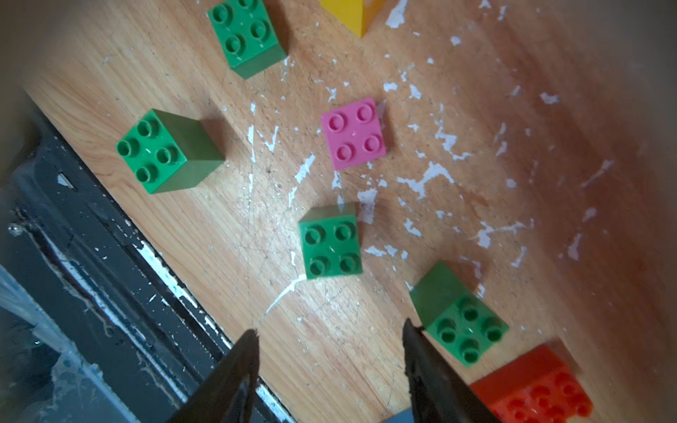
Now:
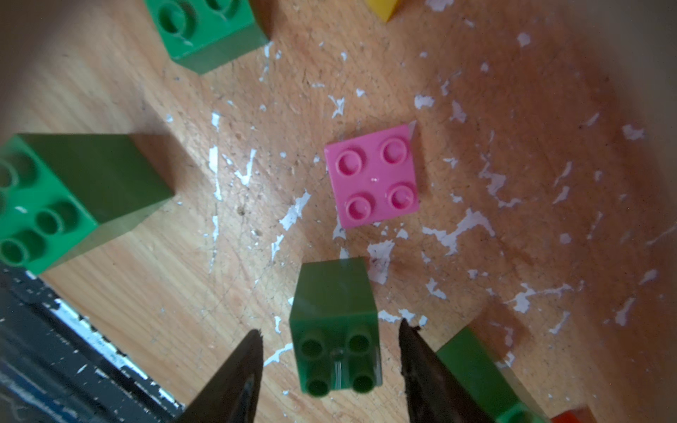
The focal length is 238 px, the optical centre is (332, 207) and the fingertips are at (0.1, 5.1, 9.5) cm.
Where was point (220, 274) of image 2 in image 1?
[252, 218]
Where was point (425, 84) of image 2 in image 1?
[390, 74]
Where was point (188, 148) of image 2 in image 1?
[235, 127]
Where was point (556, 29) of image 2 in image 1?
[477, 32]
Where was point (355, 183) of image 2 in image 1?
[341, 136]
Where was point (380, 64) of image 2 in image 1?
[358, 64]
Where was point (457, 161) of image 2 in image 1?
[418, 126]
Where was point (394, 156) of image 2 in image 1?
[364, 116]
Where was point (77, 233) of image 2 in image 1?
[177, 164]
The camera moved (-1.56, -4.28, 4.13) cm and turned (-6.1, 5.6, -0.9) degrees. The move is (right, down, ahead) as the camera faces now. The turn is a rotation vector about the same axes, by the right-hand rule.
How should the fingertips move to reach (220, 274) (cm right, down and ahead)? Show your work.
In image 1: (252, 218)
Lens distortion: small
With the camera's turn undone = (252, 218) rotated by (6.1, -5.6, 0.9) degrees = (225, 191)
Disparity in y = 191 - 274 = -83 px
Pixels from centre = 191 - 207 = -16 px
Depth = (focal length * move down - pixels from centre * move ahead) / disparity = (238 * (-4.28) - (-16) * 4.13) / (-83) = (-1018.64 - (-66.08)) / (-83) = -952.56 / (-83) = 11.5 cm
Right of the camera ~ -5.4 cm
Down from the camera ~ 3.0 cm
Offset = (right, down, depth) - fingertips = (-5.4, 3.0, 11.5) - (0.1, 5.1, 9.5) = (-5.5, -2.1, 2.0) cm
Between the fingers? no
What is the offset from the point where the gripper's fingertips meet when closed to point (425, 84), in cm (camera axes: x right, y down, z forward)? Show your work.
In image 1: (390, 74)
Lens distortion: small
With the camera's turn undone = (390, 74) rotated by (6.1, -5.6, 0.9) degrees = (371, 42)
Disparity in x = 371 - 425 = -54 px
Pixels from centre = 371 - 332 = 39 px
Depth = (focal length * move right - pixels from centre * move ahead) / disparity = (238 * (-1.56) - 39 * 4.13) / (-54) = (-371.28 - 161.07) / (-54) = -532.35 / (-54) = 9.9 cm
Right of the camera ~ 3.9 cm
Down from the camera ~ -4.8 cm
Offset = (right, down, depth) - fingertips = (3.9, -4.8, 9.9) - (0.1, 5.1, 9.5) = (3.8, -9.9, 0.4) cm
Between the fingers? no
